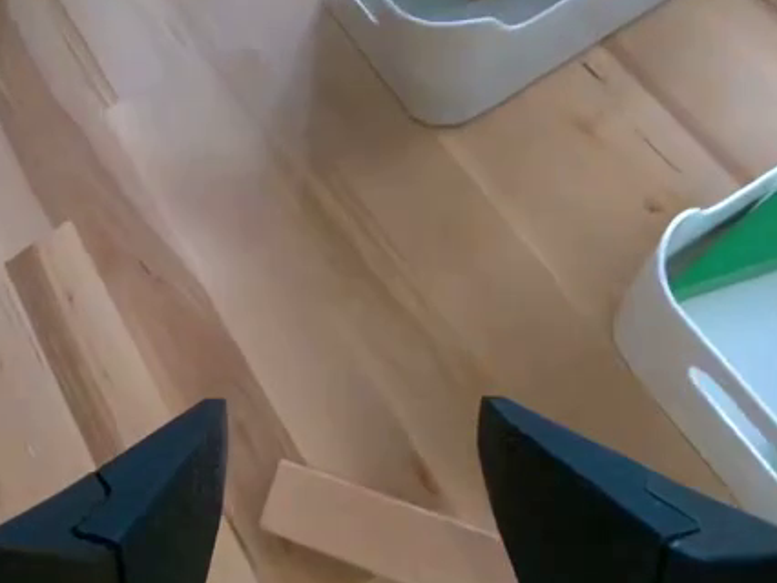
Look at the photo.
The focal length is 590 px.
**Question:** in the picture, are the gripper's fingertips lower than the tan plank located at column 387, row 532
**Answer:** No.

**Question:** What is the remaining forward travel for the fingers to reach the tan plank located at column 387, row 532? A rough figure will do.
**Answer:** Looks like 104 mm.

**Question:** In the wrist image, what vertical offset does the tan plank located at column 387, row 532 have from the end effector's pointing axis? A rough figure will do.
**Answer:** Estimate: 114 mm down.

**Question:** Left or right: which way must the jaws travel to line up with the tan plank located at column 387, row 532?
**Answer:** The tan plank located at column 387, row 532? right.

